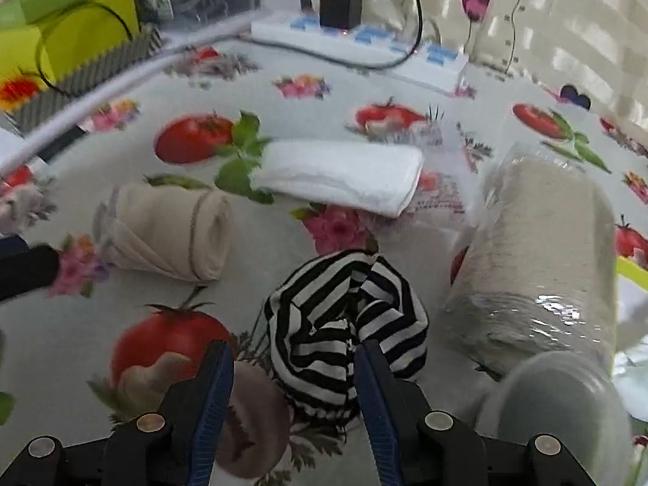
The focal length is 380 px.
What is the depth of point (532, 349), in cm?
12.9
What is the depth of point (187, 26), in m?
0.457
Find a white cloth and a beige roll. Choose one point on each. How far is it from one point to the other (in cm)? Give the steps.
White cloth: pixel (365, 175), depth ≈ 18.8 cm
Beige roll: pixel (172, 230), depth ≈ 17.3 cm
Gap across the image ≈ 9.9 cm
Depth gap = 18.8 - 17.3 = 1.5 cm
Distance = √(gap across the image² + depth gap²) = √(9.9² + 1.5²) = 10.0 cm
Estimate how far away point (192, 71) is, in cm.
36.6
